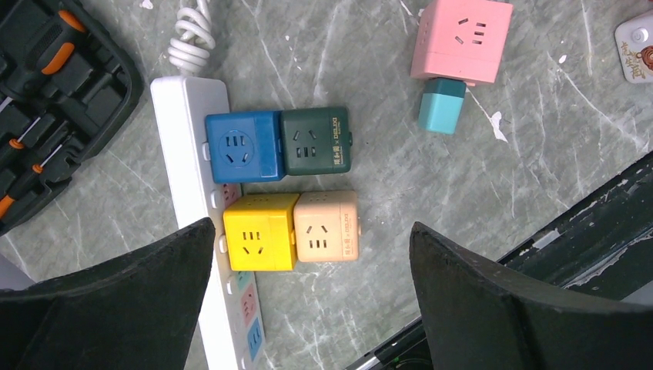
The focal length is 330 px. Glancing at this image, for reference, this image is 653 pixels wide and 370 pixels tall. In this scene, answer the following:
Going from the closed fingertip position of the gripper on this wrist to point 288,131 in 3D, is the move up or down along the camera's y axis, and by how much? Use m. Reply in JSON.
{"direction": "up", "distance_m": 0.064}

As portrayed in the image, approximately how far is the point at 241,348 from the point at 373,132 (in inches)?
9.87

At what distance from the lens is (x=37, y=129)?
12.54 inches

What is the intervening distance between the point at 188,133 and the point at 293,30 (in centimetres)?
14.3

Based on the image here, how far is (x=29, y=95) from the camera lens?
0.31m

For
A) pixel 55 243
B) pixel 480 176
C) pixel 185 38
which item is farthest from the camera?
pixel 55 243

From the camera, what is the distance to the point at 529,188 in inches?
13.63

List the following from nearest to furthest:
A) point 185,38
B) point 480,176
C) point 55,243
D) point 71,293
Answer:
1. point 71,293
2. point 185,38
3. point 480,176
4. point 55,243

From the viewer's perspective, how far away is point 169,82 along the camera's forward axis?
9.94 inches

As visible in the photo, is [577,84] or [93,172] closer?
[577,84]

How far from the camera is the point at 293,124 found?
28.1 cm

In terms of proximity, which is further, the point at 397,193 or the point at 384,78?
the point at 397,193

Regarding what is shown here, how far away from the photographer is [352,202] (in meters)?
0.30

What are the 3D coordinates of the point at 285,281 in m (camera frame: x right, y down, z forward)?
(-0.046, 0.108, 0.379)

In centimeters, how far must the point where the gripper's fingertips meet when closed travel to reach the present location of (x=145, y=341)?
7.7

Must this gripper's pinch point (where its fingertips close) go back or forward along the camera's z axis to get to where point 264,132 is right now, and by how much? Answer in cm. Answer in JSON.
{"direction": "forward", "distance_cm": 12.3}

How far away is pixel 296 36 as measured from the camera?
316 mm

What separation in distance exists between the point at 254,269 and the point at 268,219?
5.2cm

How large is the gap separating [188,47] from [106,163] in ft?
0.56

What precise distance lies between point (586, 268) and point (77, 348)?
452mm

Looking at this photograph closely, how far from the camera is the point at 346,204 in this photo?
0.30m

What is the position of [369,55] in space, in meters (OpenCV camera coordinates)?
(0.042, -0.126, 0.319)

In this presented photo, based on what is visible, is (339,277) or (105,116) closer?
(105,116)

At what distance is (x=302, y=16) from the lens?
312 millimetres

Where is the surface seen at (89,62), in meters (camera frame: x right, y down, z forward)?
(-0.218, -0.116, 0.304)

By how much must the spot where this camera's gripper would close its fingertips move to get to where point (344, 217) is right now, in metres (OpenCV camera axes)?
(0.023, 0.010, 0.147)
